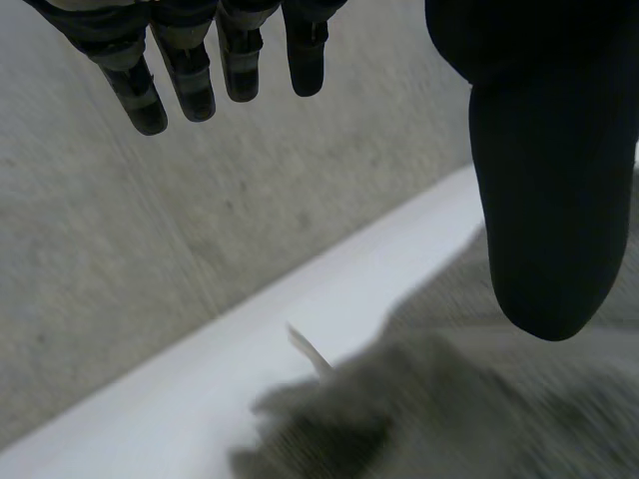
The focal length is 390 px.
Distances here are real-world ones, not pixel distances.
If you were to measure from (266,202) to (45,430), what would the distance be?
433mm

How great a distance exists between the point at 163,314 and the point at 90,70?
0.364 metres

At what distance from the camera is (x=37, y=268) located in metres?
0.503

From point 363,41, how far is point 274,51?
211 mm

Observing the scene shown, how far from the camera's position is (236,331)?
52.5 cm

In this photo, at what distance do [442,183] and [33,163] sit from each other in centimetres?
72.5

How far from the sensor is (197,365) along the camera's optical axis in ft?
1.554

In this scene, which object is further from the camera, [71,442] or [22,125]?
[22,125]

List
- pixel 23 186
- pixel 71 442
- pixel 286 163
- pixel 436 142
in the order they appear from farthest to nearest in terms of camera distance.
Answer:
pixel 436 142 → pixel 286 163 → pixel 23 186 → pixel 71 442

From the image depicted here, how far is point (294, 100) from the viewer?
708 millimetres

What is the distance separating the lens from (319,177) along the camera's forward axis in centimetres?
72.5

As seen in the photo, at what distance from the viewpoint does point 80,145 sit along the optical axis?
0.537 m

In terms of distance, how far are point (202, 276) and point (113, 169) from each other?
0.658ft

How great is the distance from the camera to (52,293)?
0.509 metres

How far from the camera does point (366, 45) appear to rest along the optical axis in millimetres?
799

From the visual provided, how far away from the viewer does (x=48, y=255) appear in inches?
20.09

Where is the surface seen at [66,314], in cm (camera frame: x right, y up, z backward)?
(-33.7, -9.6, -51.5)

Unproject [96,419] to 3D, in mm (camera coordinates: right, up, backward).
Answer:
(-260, -206, -451)

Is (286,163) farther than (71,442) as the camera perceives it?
Yes

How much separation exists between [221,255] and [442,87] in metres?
0.645

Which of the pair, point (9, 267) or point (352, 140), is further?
point (352, 140)

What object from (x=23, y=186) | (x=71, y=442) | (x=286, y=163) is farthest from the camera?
(x=286, y=163)

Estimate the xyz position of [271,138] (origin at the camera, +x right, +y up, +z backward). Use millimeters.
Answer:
(-86, 182, -681)
